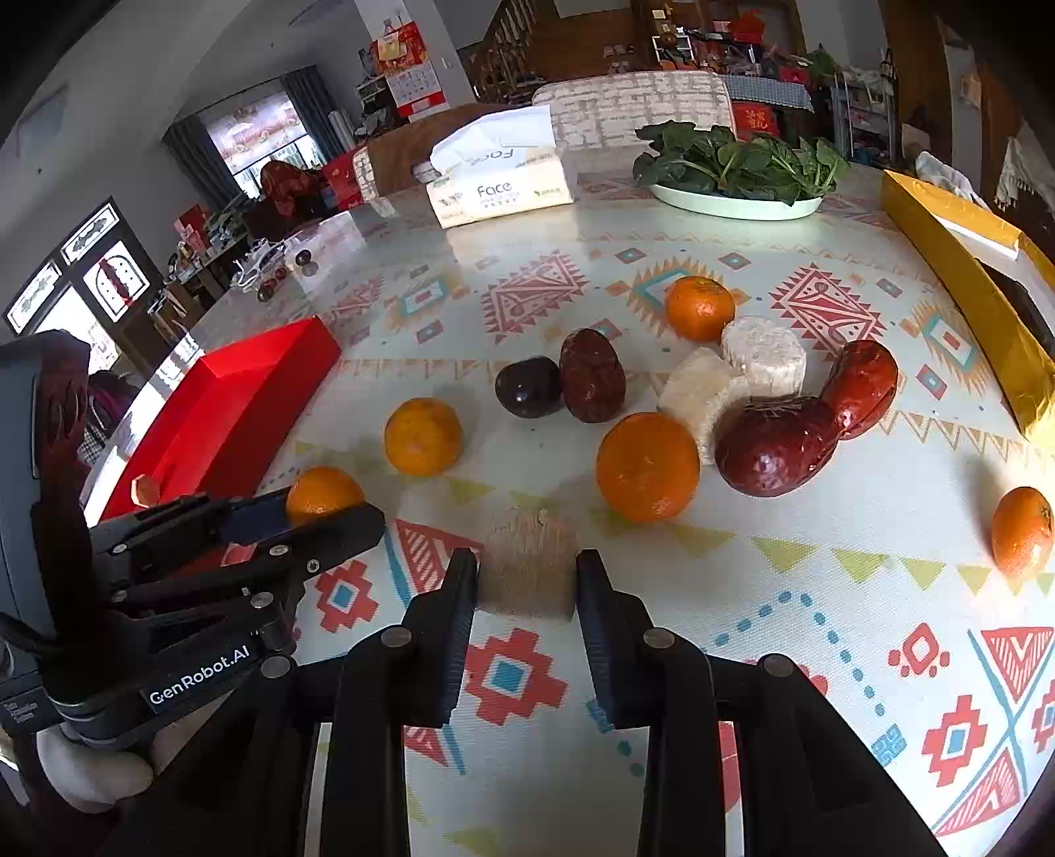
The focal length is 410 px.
<question>Ignoring how they appear in the image, which is bigger: the small dark round fruit at 529,385 or the tissue box at 500,182?
(a) the small dark round fruit (b) the tissue box</question>
<answer>b</answer>
<question>Tell me the move, in the camera's own directions (left/right, up/down, forward/back), that brings the tissue box at 500,182 to where the small dark round fruit at 529,385 is.
(a) left 2.3 centimeters; down 22.5 centimeters; back 15.6 centimeters (b) left 2.3 centimeters; up 22.5 centimeters; back 15.6 centimeters (c) right 2.3 centimeters; down 22.5 centimeters; back 15.6 centimeters (d) right 2.3 centimeters; up 22.5 centimeters; back 15.6 centimeters</question>
<answer>c</answer>
